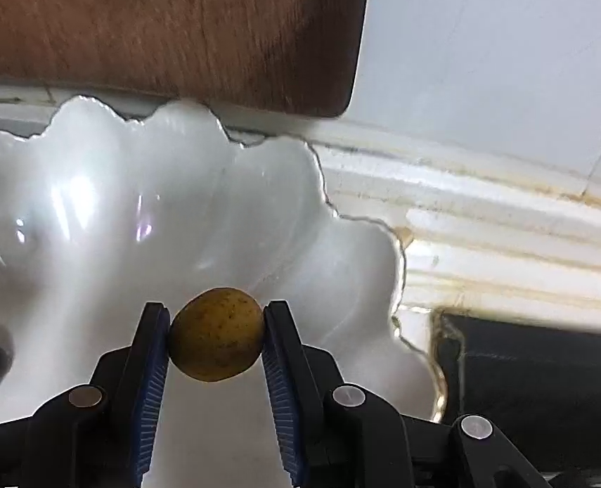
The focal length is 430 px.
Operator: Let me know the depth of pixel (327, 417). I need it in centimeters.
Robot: Maybe 7.7 cm.
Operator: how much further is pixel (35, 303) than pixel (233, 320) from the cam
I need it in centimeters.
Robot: 9.8 cm.
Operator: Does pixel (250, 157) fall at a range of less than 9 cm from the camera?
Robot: no
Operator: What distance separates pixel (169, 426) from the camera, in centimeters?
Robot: Its depth is about 18.6 cm.
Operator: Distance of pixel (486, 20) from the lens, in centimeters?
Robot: The depth is 15.4 cm.
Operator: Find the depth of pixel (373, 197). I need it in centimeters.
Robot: Estimated at 24.2 cm.
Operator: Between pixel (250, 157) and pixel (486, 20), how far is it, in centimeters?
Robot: I get 12.9 cm.
